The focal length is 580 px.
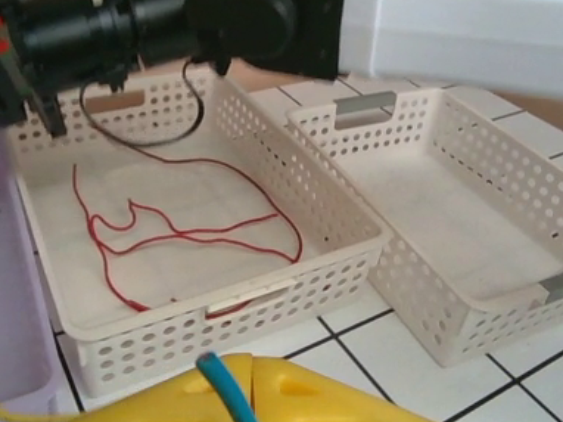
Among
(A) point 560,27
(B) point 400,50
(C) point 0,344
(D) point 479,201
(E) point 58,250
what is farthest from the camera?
(D) point 479,201

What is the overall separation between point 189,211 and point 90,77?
283 mm

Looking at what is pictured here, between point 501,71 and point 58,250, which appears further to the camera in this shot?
point 58,250

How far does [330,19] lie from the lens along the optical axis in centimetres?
26.7

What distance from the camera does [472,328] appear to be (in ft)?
1.430

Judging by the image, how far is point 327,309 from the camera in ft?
1.625

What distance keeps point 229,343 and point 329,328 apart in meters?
0.088

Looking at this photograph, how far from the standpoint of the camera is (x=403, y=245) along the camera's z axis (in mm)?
463

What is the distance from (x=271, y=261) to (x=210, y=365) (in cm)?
45.6

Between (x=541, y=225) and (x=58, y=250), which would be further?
(x=541, y=225)

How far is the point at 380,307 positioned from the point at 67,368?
260 millimetres

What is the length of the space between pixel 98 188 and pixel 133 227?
0.077m

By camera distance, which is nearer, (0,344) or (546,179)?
(0,344)

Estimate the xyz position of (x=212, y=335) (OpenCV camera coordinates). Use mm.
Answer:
(-51, 91, 432)

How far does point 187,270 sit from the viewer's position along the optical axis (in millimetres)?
515

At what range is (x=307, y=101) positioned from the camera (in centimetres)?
79.8

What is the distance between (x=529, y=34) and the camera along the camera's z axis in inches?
9.77

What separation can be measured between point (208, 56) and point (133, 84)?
0.361 meters

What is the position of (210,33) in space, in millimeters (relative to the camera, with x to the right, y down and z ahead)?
(-36, -88, 284)

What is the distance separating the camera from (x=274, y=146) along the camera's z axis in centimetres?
59.0

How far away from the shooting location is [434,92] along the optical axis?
2.215 feet

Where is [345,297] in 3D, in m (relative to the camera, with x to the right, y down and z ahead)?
(0.053, 0.071, 0.496)

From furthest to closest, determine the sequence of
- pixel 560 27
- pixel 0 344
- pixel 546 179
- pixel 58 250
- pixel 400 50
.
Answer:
pixel 546 179, pixel 58 250, pixel 0 344, pixel 400 50, pixel 560 27
